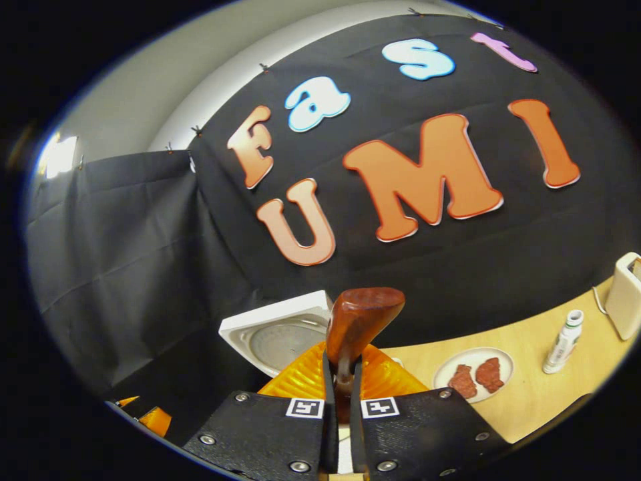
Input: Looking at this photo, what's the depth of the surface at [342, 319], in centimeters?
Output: 8.5 centimeters
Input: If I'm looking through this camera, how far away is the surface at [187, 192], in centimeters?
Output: 100.0 centimeters
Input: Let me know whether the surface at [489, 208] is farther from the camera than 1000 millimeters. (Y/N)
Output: N
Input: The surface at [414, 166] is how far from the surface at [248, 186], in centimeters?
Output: 59.8 centimeters
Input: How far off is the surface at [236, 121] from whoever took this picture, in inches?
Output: 28.4 inches
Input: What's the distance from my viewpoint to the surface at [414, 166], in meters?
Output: 0.490 meters
